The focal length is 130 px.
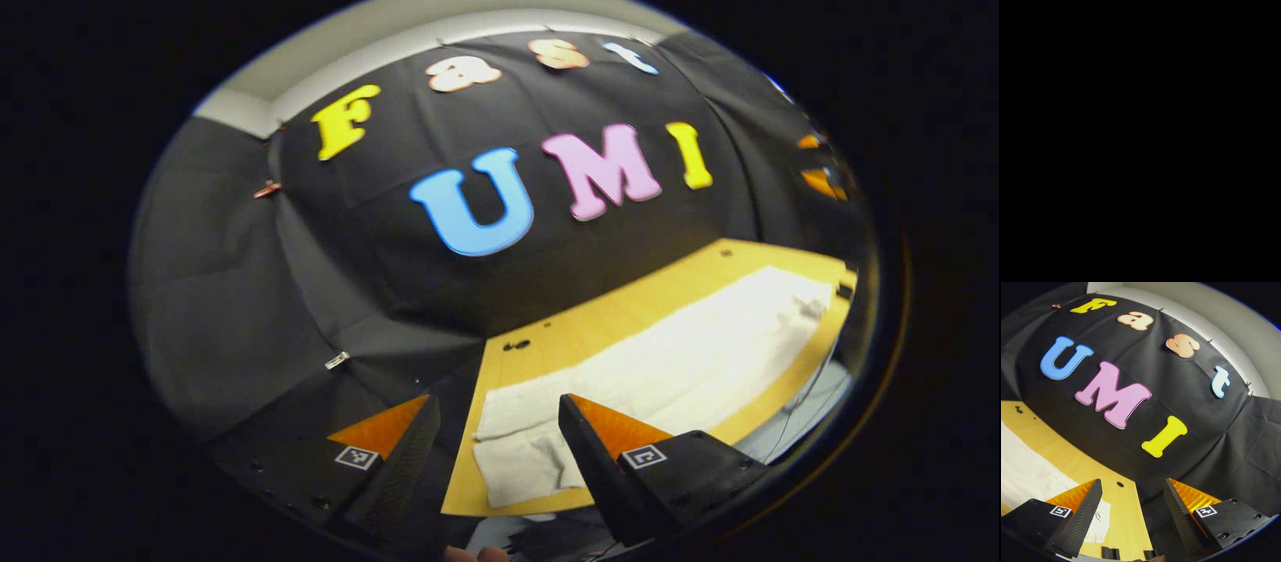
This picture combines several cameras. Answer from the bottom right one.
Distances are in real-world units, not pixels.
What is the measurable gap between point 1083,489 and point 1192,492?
0.366 feet

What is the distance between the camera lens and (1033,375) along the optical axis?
1.902 feet

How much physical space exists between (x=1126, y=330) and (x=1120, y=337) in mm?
78

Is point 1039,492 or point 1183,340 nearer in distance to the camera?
point 1039,492

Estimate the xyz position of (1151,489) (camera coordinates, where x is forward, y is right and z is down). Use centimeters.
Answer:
(86.4, 9.4, 60.2)

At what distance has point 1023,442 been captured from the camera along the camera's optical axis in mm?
401

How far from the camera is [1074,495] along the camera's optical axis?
8.9 centimetres

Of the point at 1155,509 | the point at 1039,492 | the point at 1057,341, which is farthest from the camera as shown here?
the point at 1155,509

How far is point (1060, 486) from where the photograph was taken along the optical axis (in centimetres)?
36.7

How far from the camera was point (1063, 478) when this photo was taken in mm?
424

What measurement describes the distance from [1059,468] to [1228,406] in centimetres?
123.0

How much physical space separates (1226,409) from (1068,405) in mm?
1150

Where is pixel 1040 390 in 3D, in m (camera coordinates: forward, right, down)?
(0.627, -0.662, -0.248)

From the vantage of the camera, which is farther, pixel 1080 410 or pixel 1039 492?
pixel 1080 410

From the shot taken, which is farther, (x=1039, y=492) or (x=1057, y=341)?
(x=1057, y=341)

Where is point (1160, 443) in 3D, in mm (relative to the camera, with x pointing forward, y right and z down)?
(793, 124, 155)

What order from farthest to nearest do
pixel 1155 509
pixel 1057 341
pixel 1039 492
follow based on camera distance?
1. pixel 1155 509
2. pixel 1057 341
3. pixel 1039 492

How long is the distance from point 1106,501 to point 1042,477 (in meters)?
0.314

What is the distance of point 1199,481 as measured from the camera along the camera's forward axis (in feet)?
2.602

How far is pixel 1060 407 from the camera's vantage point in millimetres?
681

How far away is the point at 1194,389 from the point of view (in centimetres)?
76.0

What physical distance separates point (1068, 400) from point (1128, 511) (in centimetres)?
79.4

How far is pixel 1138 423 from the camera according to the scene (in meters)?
0.760
